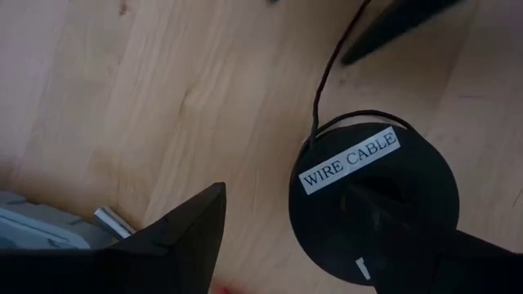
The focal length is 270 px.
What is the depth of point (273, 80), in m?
0.143
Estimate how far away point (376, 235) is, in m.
0.083
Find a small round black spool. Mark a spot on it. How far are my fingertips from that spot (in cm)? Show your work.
Where the fingertips would meet: pixel (288, 195), depth ≈ 11.0 cm
Small round black spool: pixel (409, 175), depth ≈ 10.2 cm
Ahead = object depth − fingertip depth = 10.2 − 11.0 = -0.8 cm
Right of the fingertips ≈ 4.7 cm
Down from the fingertips ≈ -0.9 cm
Distance = √(ahead² + right² + down²) = √((-0.8)² + 4.7² + (-0.9)²) = 4.9 cm
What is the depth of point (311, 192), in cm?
10.6
